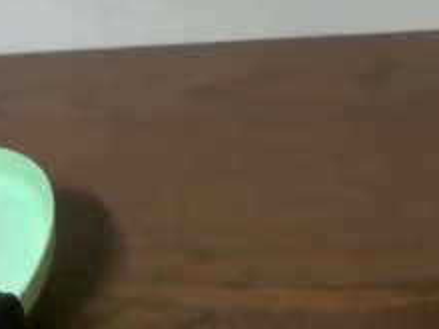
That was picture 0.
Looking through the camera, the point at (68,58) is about 65 cm away.
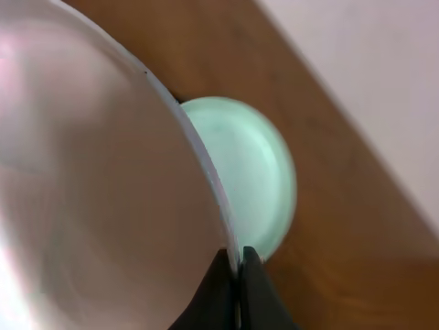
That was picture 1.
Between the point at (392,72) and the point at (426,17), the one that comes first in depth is the point at (426,17).
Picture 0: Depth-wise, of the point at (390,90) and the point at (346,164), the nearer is the point at (346,164).
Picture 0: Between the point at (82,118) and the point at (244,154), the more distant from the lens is the point at (82,118).
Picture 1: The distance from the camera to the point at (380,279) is 57 cm.
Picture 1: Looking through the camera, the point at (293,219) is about 44 cm away.
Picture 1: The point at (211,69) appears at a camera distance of 41 cm.
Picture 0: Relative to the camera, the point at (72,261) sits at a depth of 40 cm.
